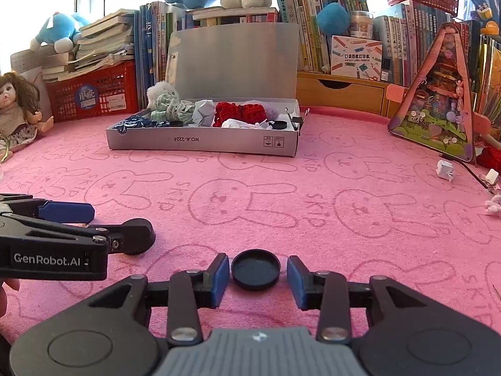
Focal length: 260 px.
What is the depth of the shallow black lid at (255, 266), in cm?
16.1
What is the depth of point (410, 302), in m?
0.069
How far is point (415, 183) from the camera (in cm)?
28.4
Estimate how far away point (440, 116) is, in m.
0.371
